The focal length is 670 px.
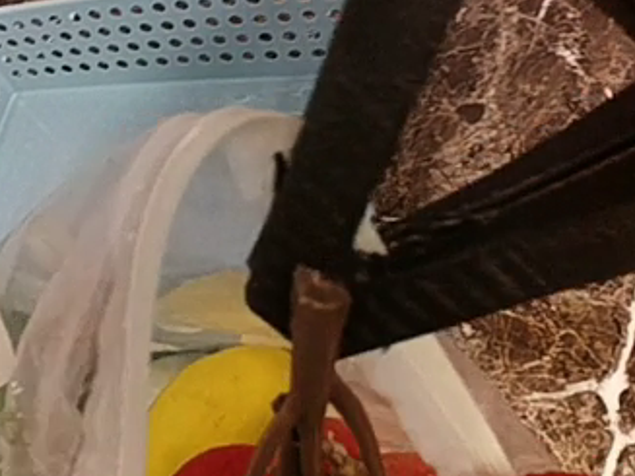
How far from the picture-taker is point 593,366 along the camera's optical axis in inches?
12.15

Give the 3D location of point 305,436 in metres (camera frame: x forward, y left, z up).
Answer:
(0.095, 0.001, -0.029)

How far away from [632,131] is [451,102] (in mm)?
321

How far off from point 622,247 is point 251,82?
362 millimetres

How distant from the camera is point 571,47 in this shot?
1.286 feet

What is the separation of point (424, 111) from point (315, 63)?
0.233ft

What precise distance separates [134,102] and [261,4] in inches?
5.05

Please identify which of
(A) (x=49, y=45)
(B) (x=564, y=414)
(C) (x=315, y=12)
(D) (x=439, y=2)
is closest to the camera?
(D) (x=439, y=2)

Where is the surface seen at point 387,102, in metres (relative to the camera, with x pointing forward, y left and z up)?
(0.065, -0.007, 0.013)

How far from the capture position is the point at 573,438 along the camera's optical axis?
295mm

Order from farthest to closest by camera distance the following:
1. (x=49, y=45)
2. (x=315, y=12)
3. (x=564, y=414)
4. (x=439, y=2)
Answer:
(x=49, y=45), (x=315, y=12), (x=564, y=414), (x=439, y=2)

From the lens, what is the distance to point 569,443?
0.965ft

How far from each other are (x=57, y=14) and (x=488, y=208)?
36.5 centimetres

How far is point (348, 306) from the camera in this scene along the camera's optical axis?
0.082 meters

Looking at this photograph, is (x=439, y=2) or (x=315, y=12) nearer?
(x=439, y=2)

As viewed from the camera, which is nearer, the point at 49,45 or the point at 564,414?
the point at 564,414

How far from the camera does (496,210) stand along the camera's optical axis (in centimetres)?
8.2

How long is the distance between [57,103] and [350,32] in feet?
1.408

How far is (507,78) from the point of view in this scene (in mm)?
390

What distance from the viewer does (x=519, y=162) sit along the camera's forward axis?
0.088m

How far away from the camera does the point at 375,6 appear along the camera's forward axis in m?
0.060

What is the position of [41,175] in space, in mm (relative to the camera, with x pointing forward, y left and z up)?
(417, 184, 40)
